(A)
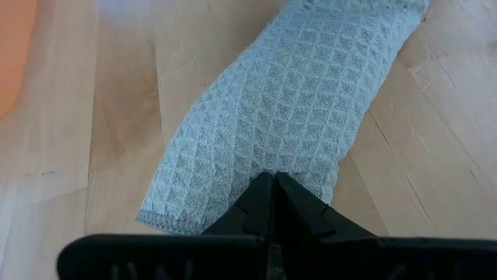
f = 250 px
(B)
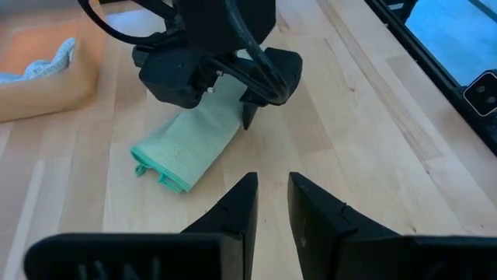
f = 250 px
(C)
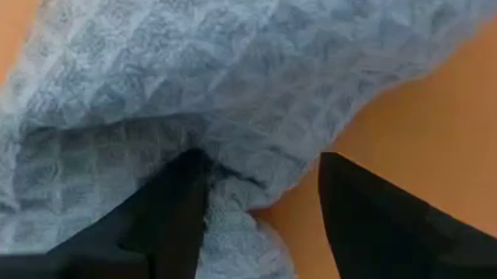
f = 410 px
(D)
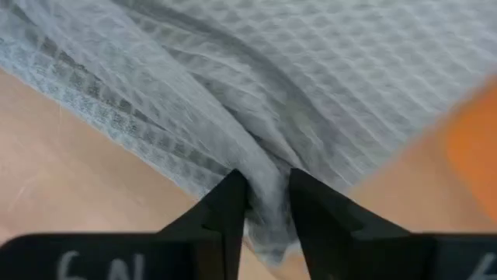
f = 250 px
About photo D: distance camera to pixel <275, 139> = 0.11 m
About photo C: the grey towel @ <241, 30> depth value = 0.07 m
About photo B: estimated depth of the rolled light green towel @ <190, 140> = 0.28 m
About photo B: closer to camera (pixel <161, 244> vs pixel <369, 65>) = pixel <161, 244>
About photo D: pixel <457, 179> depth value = 0.13 m
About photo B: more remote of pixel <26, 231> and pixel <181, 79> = pixel <26, 231>
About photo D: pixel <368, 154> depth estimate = 0.12 m
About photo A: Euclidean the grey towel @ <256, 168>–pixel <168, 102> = 0.07 m
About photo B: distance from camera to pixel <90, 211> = 0.28 m
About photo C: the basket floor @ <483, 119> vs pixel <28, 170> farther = the basket floor @ <483, 119>
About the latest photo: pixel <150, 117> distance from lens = 0.11 m
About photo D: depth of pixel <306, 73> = 0.11 m
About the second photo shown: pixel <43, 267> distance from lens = 0.04 m
